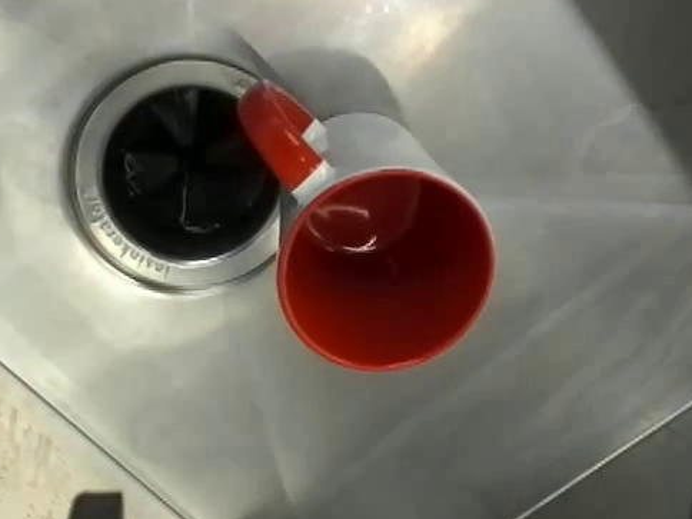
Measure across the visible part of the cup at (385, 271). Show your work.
Physical span ≈ 12.0 cm
Edges: (351, 114), (407, 366)
Span in the image = √((407 - 351)² + (366 - 114)²) = 258 px
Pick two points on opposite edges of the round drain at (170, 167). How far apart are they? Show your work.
Physical span ≈ 11.4 cm
Edges: (149, 66), (197, 289)
Span in the image = √((197 - 149)² + (289 - 66)²) = 228 px
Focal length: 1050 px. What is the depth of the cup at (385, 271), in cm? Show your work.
Distance from the camera = focal length × physical span / span in the image = 1050 × 12.0 / 258 = 48.8 cm
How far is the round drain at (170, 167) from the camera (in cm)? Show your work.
Distance from the camera = focal length × physical span / span in the image = 1050 × 11.4 / 228 = 52.5 cm
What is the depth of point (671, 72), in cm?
48.8
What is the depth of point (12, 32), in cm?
46.9
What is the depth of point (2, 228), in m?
0.518
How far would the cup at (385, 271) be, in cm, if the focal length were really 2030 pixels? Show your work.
Distance from the camera = focal length × physical span / span in the image = 2030 × 12.0 / 258 = 94.4 cm
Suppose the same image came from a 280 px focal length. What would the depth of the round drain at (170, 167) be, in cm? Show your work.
Distance from the camera = focal length × physical span / span in the image = 280 × 11.4 / 228 = 14.0 cm
